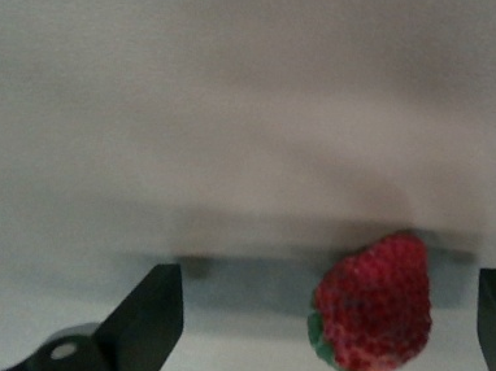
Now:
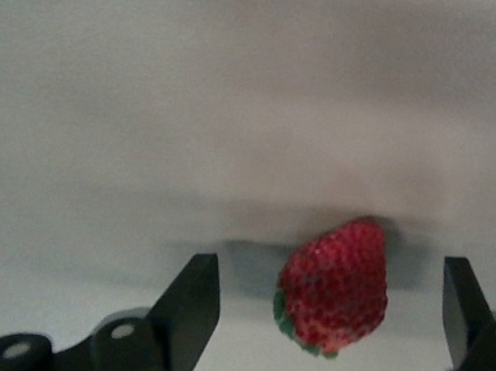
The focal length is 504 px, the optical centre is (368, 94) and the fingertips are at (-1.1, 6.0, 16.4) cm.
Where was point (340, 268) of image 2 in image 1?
[383, 289]
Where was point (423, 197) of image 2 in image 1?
[467, 209]
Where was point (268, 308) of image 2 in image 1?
[297, 328]
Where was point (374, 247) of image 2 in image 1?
[418, 264]
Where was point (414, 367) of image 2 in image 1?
out of view
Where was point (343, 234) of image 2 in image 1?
[383, 250]
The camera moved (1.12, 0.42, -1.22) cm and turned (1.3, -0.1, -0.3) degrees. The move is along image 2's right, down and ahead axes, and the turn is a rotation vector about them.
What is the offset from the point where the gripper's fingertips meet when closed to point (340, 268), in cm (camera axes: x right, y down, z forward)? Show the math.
In image 1: (383, 289)
Lens distortion: small
Without the rotation = (383, 289) rotated by (-1.3, 0.1, 0.3) degrees = (383, 302)
Parallax in x = 383 - 340 = 43 px
Pixels from centre = 383 - 368 = 15 px
Depth = (focal length * move right - pixels from centre * move ahead) / parallax = (504 * 1.12 - 15 * (-1.22)) / 43 = (564.48 - (-18.3)) / 43 = 582.78 / 43 = 13.6 cm
Right of the camera = (x - centre x) * depth / focal length = (340 - 368) * 13.6 / 504 = -0.8 cm
Down from the camera = (y - centre y) * depth / focal length = (268 - 94) * 13.6 / 504 = 4.7 cm
Offset = (right, down, depth) - fingertips = (-0.8, 4.7, 13.6) - (-1.1, 6.0, 16.4) = (0.3, -1.3, -2.8) cm
Between the fingers? maybe
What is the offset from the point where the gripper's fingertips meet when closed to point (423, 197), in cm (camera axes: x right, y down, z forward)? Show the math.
In image 1: (467, 209)
Lens distortion: small
Without the rotation = (467, 209) rotated by (-1.3, 0.1, 0.3) degrees = (468, 222)
Parallax in x = 468 - 423 = 45 px
Pixels from centre = 468 - 368 = 100 px
Depth = (focal length * move right - pixels from centre * move ahead) / parallax = (504 * 1.12 - 100 * (-1.22)) / 45 = (564.48 - (-122)) / 45 = 686.48 / 45 = 15.3 cm
Right of the camera = (x - centre x) * depth / focal length = (423 - 368) * 15.3 / 504 = 1.7 cm
Down from the camera = (y - centre y) * depth / focal length = (197 - 94) * 15.3 / 504 = 3.1 cm
Offset = (right, down, depth) - fingertips = (1.7, 3.1, 15.3) - (-1.1, 6.0, 16.4) = (2.8, -2.9, -1.1) cm
Between the fingers? no
